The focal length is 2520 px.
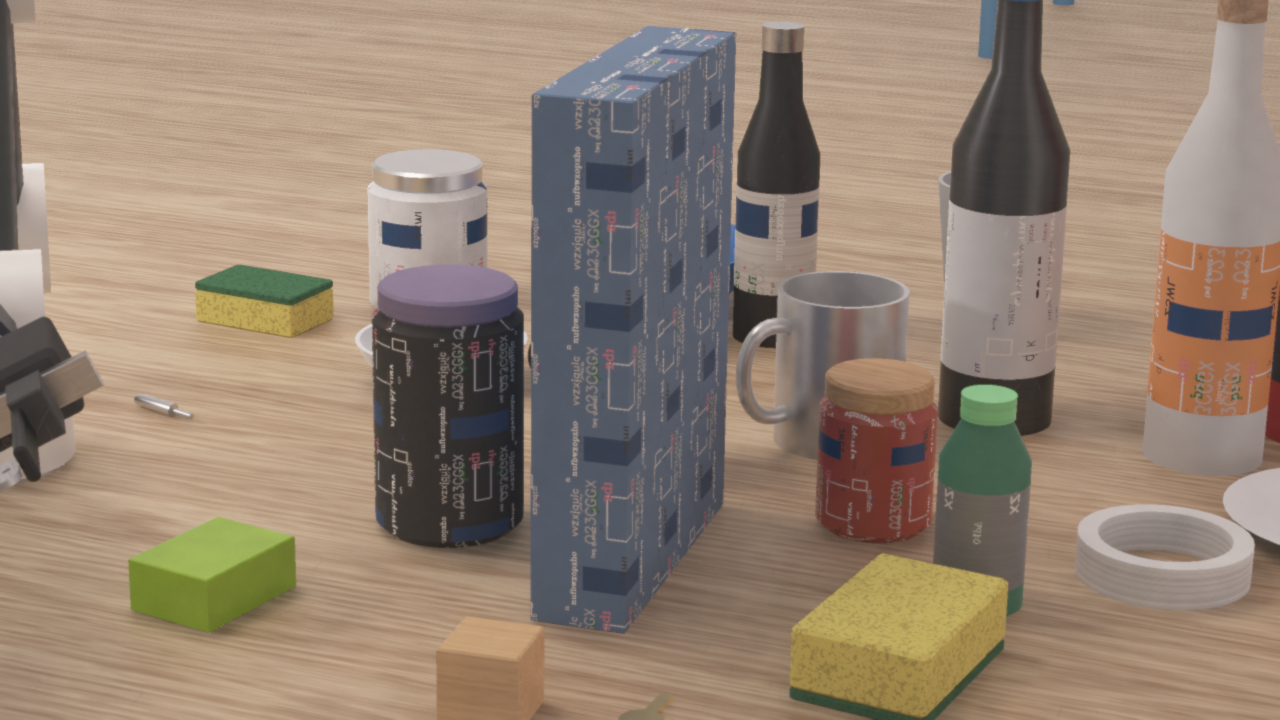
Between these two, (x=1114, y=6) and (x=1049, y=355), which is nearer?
(x=1049, y=355)

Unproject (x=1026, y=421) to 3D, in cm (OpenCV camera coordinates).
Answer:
(25.4, 4.0, 165.8)

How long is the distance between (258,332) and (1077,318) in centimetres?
61.5

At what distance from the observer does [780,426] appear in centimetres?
162.7

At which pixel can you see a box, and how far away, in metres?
(628,319), 1.296 metres

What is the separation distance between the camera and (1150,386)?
5.292ft

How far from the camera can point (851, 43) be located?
9.643 feet

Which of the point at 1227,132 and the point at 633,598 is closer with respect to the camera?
the point at 633,598

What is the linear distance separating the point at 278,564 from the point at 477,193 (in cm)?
54.1

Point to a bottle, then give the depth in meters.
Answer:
(985, 492), 1.355 meters

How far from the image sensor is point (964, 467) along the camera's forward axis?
1.356 metres

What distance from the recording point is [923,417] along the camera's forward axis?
1460 millimetres

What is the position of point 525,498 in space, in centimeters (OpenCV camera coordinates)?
(-7.0, 8.5, 153.9)

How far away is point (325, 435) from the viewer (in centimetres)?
164.0

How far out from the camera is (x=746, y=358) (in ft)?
5.211

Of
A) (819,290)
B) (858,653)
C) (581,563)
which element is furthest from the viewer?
(819,290)

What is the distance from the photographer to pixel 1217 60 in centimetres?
154.4

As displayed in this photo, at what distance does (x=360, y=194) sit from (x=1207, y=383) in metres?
0.908

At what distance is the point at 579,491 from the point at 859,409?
203 mm
